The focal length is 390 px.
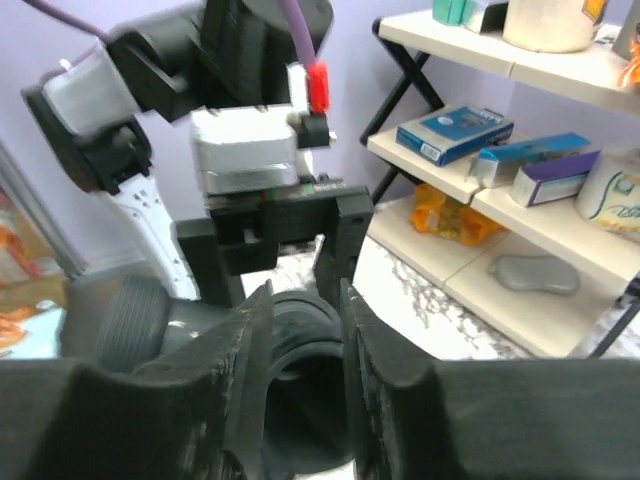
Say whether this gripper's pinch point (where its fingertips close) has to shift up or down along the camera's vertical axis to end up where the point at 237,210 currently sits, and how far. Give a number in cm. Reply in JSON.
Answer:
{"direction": "up", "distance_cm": 3.7}

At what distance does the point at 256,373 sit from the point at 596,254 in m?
0.550

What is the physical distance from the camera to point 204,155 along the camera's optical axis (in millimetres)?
152

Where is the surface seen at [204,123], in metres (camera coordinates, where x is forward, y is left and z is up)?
(0.155, 0.047, 0.047)

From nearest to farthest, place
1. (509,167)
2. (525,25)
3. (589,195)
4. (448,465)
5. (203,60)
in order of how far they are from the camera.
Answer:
(448,465), (203,60), (525,25), (589,195), (509,167)

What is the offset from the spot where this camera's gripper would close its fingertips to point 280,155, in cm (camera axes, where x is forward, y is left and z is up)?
(1.2, 1.1, 5.5)

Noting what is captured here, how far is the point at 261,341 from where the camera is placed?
11.7cm

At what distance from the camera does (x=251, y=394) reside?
0.331 ft

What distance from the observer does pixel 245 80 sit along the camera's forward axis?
8.96 inches

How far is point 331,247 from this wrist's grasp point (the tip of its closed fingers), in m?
0.096

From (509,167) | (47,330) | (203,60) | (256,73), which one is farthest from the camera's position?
(47,330)

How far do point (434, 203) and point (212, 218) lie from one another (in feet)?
2.163

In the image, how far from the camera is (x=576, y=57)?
476 millimetres

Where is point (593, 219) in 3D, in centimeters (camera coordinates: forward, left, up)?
(55.1, -38.4, 3.2)

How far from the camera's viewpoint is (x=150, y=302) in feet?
0.527

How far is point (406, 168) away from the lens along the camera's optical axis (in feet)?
2.278

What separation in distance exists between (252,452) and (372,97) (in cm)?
79.2

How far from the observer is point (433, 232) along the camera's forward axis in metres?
0.835

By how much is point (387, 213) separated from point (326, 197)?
0.701 meters

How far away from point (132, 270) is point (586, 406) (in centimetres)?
90.8

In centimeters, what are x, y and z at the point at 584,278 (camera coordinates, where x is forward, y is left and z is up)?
(74.5, -50.2, -7.0)

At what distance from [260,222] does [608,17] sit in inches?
26.09

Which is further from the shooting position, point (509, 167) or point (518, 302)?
point (518, 302)

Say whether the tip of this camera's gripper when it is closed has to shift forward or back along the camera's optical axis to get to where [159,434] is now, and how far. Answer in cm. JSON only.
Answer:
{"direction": "back", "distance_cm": 9.5}

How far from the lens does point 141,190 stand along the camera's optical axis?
500 mm

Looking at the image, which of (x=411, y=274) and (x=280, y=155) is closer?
(x=280, y=155)

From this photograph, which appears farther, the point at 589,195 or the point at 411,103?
the point at 411,103
